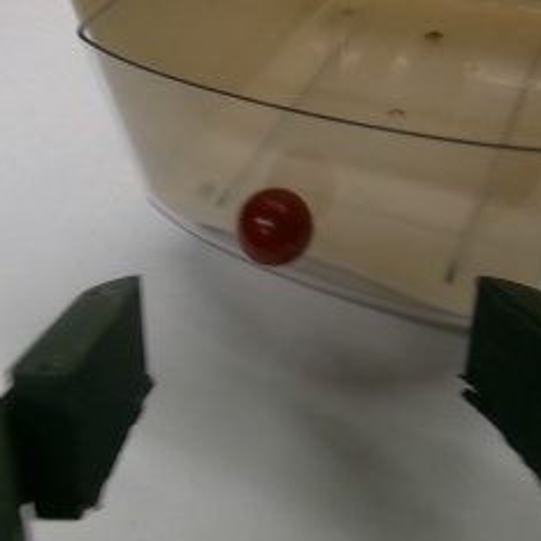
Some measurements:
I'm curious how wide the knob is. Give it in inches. 0.7 inches
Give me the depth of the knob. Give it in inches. 4.6 inches
